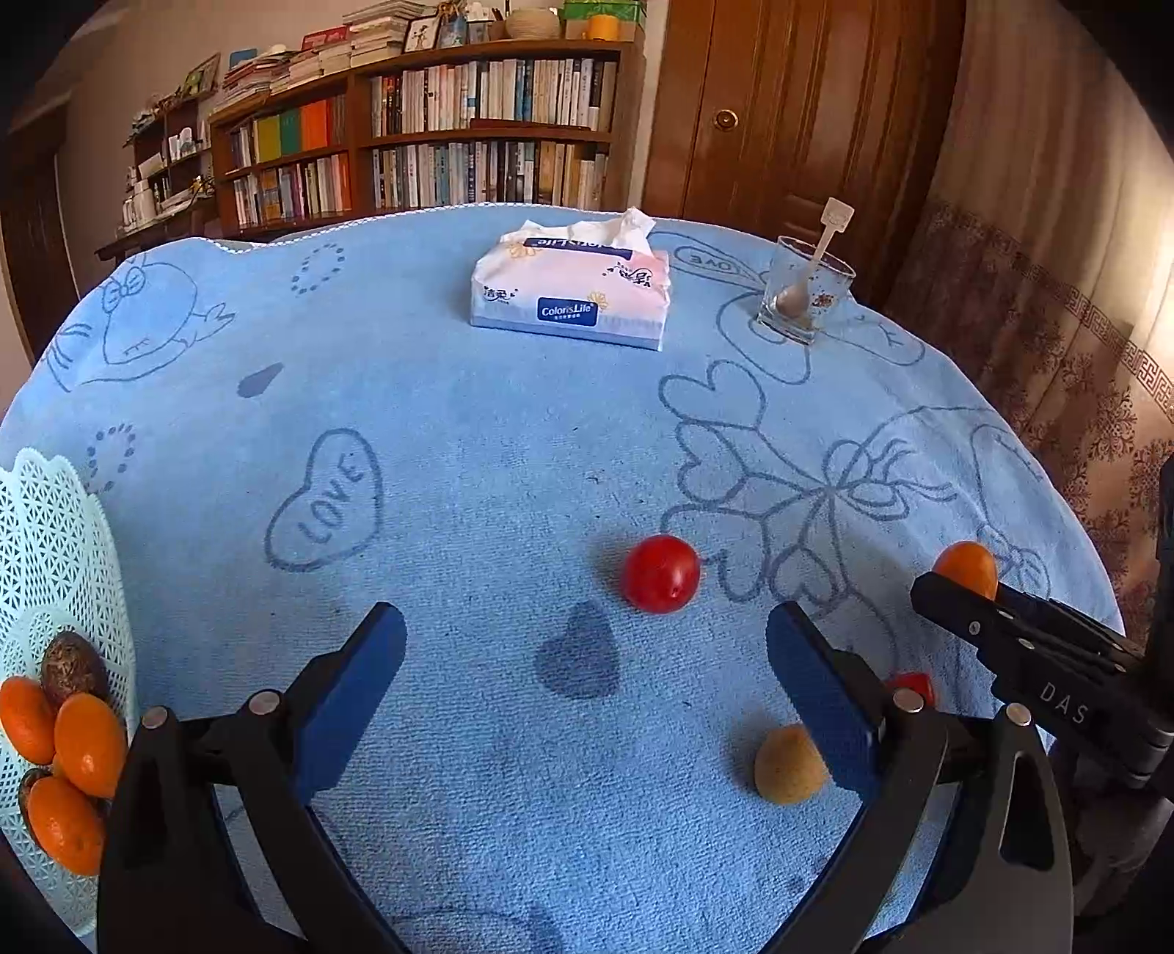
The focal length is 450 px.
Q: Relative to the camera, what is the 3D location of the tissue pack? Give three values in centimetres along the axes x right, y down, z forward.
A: [-2.4, -11.9, 25.9]
